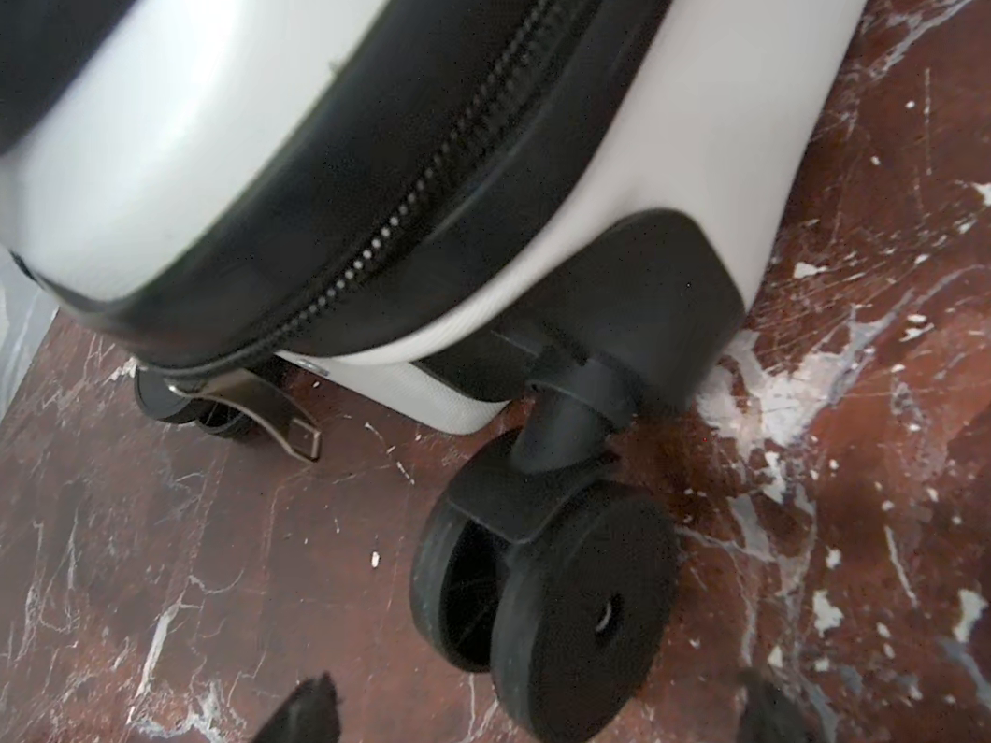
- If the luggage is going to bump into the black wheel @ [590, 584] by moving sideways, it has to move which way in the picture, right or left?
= right
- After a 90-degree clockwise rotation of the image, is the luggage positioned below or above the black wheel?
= above
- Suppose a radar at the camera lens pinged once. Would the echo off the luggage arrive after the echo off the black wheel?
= no
